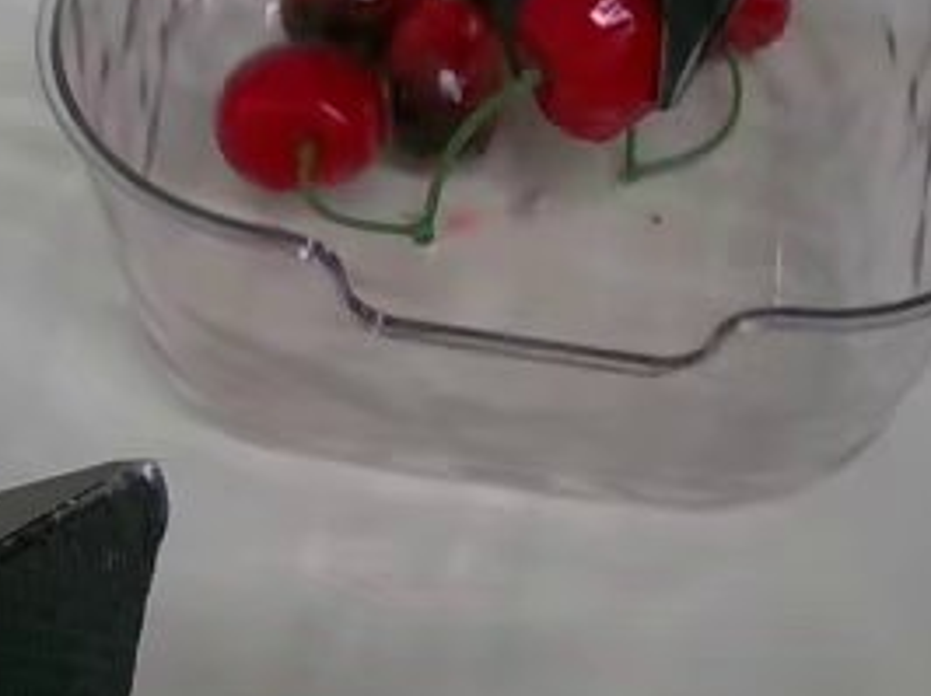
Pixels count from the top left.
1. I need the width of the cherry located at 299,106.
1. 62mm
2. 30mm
2.
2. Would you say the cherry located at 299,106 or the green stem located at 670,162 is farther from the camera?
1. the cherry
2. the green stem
2.
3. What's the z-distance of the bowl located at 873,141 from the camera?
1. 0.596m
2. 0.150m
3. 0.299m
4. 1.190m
3.
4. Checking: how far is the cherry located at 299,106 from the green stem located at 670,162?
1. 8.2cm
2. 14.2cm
1.
